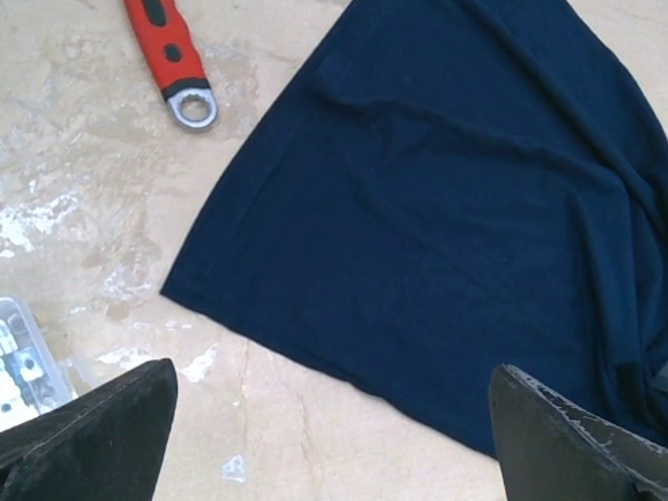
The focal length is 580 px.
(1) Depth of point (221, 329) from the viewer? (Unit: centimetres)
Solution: 39.1 centimeters
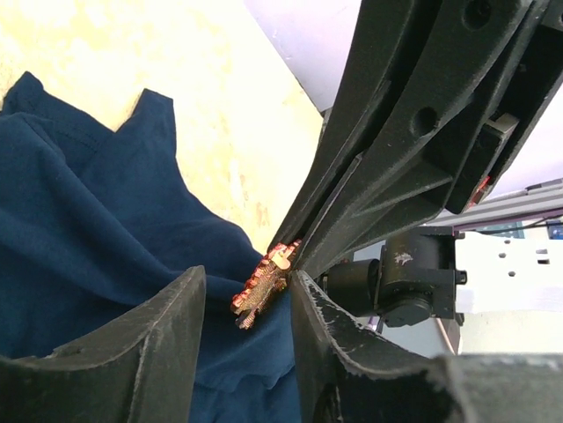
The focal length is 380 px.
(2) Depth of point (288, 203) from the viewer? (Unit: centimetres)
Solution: 43.9 centimeters
